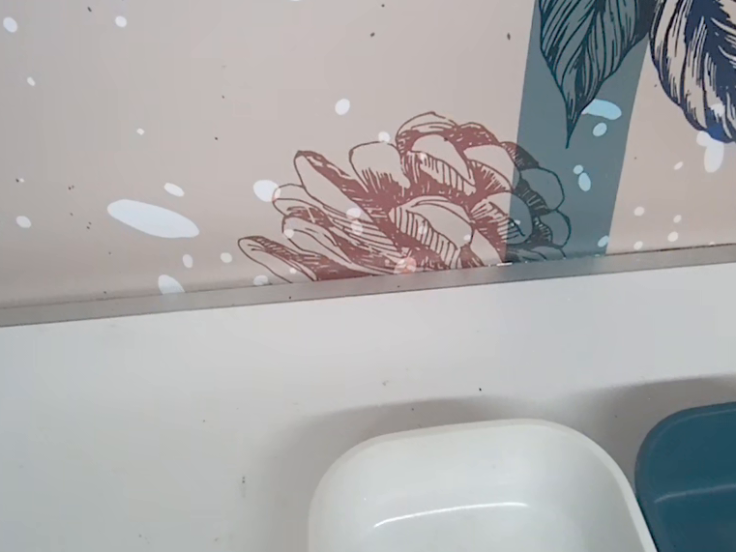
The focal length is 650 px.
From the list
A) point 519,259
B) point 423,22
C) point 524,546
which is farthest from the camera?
point 519,259

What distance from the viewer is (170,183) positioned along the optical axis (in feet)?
1.61

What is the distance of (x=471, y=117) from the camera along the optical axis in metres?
0.48

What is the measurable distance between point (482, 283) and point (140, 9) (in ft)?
1.01

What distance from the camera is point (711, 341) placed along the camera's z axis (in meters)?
0.47

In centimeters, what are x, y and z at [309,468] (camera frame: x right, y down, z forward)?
(-3.7, 11.5, 40.4)

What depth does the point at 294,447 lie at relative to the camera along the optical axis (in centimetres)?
41.7

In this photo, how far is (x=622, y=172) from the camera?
523mm

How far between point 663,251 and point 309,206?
0.30m

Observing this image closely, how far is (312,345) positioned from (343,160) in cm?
13.0

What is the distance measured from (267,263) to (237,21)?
0.590 ft

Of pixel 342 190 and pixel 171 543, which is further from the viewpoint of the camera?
pixel 342 190

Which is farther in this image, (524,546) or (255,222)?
(255,222)

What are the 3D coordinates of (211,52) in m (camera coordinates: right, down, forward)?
(-0.101, -0.133, 0.438)

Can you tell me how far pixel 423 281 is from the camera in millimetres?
545

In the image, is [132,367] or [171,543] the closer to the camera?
[171,543]

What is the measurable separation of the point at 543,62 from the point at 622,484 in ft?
0.91

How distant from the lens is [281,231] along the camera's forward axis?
20.72 inches

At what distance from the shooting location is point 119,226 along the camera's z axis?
20.04 inches

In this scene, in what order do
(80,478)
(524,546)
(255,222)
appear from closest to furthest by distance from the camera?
(524,546)
(80,478)
(255,222)

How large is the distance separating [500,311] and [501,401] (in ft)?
0.26

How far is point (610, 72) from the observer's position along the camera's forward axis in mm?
474

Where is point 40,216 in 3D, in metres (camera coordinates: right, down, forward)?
(-0.246, -0.040, 0.496)
